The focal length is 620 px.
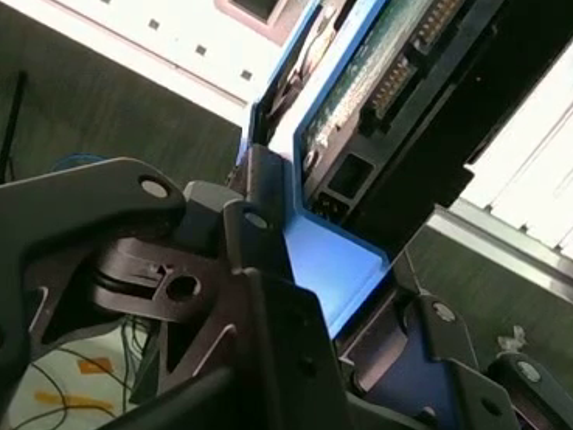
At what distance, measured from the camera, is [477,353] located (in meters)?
1.66

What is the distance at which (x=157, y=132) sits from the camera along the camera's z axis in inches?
54.88

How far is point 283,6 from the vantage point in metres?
0.46

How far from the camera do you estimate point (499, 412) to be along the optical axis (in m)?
0.10

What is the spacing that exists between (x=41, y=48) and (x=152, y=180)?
1.34m

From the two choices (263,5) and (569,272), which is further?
(569,272)

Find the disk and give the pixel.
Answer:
[399, 22]

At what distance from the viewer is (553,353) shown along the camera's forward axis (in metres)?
1.65

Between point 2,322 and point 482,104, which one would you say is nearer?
point 2,322

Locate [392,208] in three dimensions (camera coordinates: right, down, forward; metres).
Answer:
(0.023, -0.001, 0.136)

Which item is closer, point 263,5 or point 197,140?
point 263,5

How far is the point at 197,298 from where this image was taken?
11.3cm

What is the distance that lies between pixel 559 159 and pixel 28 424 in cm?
158.3

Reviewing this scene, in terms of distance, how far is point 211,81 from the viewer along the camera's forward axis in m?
0.50

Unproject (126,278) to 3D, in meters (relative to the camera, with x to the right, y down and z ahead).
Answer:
(-0.028, 0.011, 0.108)

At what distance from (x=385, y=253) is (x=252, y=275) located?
5.2 centimetres

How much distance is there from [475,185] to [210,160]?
3.126 feet

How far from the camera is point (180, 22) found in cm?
47.9
